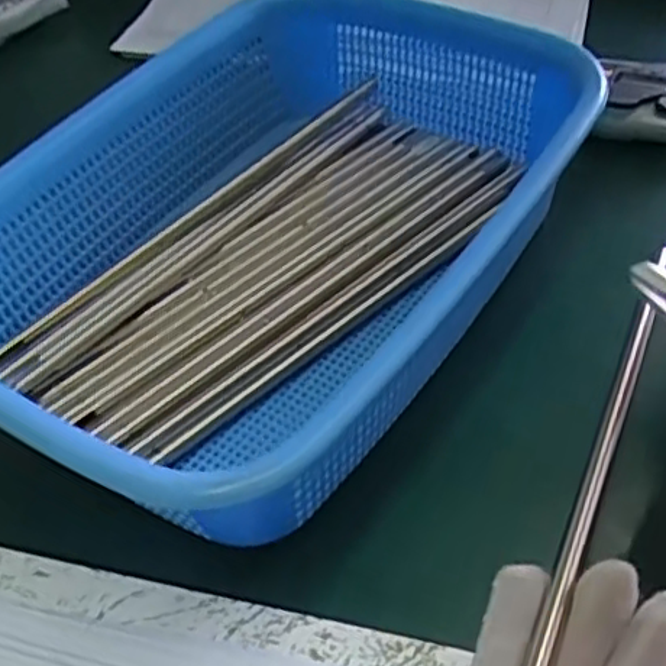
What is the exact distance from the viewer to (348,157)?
444 mm

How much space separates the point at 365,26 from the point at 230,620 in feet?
0.966

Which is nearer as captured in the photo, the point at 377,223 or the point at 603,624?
the point at 603,624

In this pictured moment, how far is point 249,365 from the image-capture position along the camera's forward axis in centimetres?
36.7

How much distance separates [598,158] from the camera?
0.438 metres

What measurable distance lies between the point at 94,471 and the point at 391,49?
27.4 centimetres

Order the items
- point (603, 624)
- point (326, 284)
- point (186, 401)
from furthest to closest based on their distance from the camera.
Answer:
point (326, 284) > point (186, 401) > point (603, 624)

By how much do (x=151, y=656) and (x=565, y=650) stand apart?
139 mm

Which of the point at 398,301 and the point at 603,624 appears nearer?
the point at 603,624

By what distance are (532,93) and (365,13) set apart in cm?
9.3

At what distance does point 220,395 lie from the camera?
14.09 inches

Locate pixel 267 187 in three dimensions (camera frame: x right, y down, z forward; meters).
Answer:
(-0.033, -0.072, 0.423)

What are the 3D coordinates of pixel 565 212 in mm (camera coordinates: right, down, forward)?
(117, -61, 422)

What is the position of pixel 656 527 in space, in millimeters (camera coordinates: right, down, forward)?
(140, 84, 357)

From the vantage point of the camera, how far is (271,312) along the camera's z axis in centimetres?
37.8

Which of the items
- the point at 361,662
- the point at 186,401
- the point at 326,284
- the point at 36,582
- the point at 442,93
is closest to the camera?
the point at 361,662

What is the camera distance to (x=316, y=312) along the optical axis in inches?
15.02

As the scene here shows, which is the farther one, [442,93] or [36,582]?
[442,93]

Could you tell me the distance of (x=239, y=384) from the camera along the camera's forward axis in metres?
0.361

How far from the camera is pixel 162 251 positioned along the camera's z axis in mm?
394

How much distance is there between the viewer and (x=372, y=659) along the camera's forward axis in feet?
0.915

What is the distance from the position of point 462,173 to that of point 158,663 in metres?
0.266

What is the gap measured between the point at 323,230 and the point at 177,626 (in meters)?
0.198
